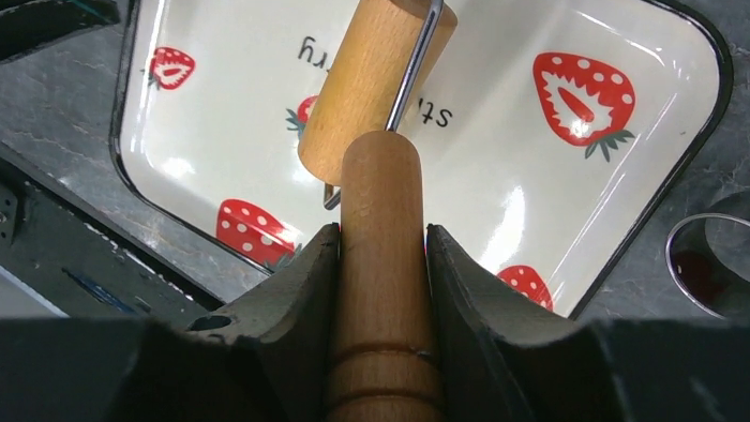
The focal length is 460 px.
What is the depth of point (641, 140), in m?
0.252
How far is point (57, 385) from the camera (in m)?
0.031
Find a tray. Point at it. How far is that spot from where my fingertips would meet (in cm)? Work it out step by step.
Where the fingertips would meet: pixel (386, 234), depth ~ 14.9 cm
Tray: pixel (564, 115), depth ~ 26.1 cm
Forward = object depth - fingertip depth = 26.1 - 14.9 = 11.2 cm
Right of the fingertips ~ 10.0 cm
Down from the fingertips ~ -5.4 cm
Distance = sqrt(forward**2 + right**2 + down**2) = sqrt(11.2**2 + 10.0**2 + (-5.4)**2) = 16.0 cm
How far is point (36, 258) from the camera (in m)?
0.447
